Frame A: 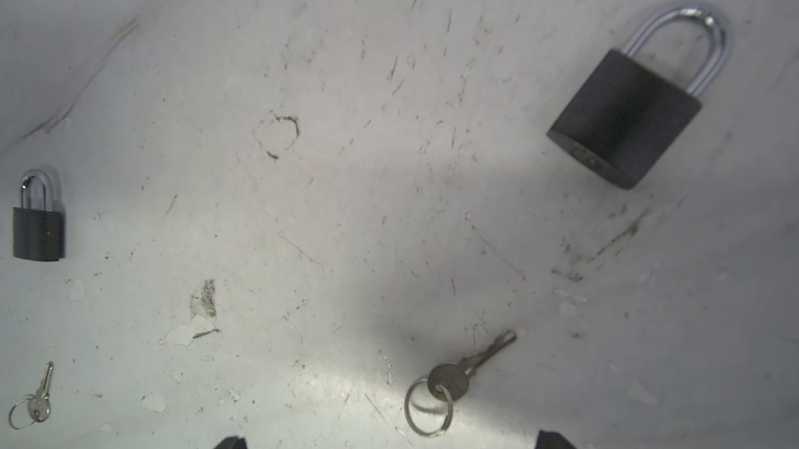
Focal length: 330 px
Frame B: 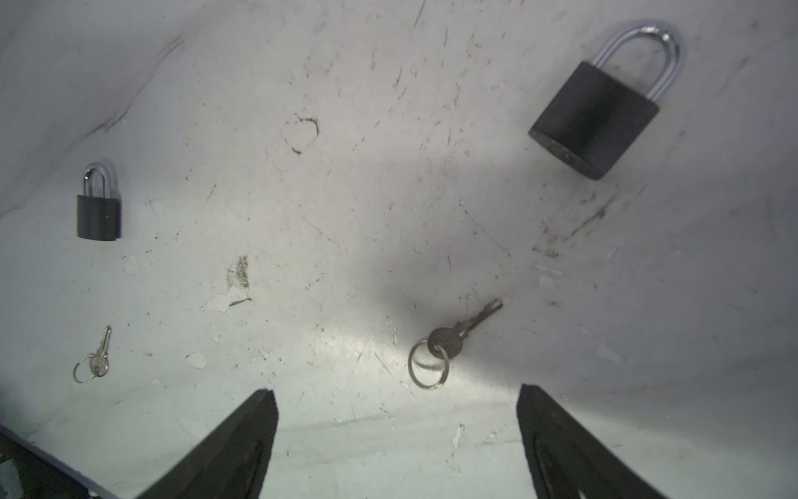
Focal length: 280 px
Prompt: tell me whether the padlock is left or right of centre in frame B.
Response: right

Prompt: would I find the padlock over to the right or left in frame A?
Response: right

